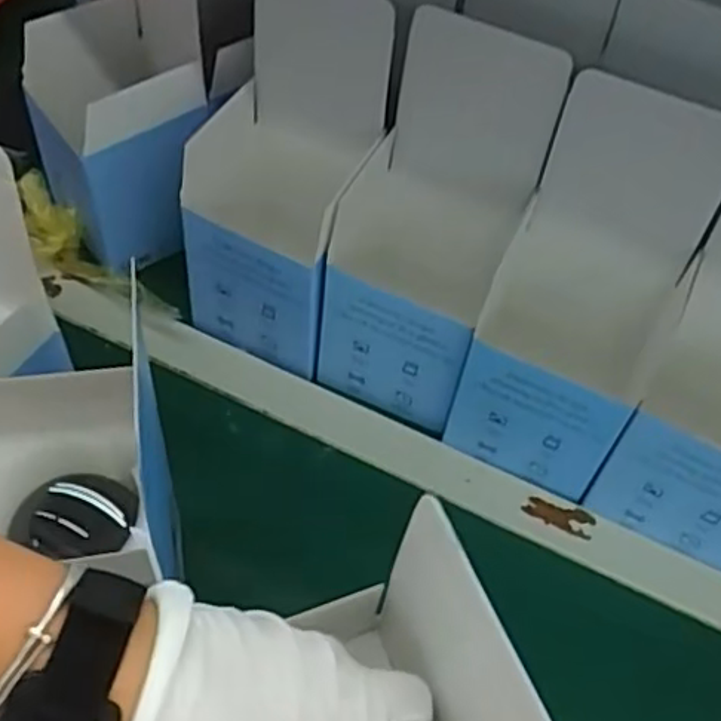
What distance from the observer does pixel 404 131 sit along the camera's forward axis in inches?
23.07

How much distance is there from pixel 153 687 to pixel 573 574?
0.361 metres

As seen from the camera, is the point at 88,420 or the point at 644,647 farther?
the point at 644,647

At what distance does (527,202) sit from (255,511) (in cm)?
27.7

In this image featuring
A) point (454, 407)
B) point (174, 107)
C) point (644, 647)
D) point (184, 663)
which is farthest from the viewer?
point (174, 107)

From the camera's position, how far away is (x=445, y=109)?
0.566 m

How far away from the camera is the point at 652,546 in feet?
1.861

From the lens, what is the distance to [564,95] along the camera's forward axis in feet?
1.703

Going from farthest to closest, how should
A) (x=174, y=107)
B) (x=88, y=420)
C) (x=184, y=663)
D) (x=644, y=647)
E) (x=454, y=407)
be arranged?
(x=174, y=107) → (x=454, y=407) → (x=644, y=647) → (x=88, y=420) → (x=184, y=663)

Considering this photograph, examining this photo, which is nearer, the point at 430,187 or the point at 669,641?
the point at 669,641

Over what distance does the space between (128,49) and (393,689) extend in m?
0.558

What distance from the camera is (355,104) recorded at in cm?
58.7

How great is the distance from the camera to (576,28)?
620 mm

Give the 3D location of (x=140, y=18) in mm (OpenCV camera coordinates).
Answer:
(-169, -261, 674)

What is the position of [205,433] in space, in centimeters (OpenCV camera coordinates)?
(-11.0, 5.2, 59.7)

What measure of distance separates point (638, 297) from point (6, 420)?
0.399 metres

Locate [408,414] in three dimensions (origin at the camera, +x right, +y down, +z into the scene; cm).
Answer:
(3.5, 4.0, 61.5)

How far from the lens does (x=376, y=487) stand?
1.926 feet

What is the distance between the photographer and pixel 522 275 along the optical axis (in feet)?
1.970

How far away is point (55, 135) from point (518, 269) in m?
0.353

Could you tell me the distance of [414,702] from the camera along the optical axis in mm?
324

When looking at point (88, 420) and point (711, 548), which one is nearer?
point (88, 420)

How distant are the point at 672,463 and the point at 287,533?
0.258 m
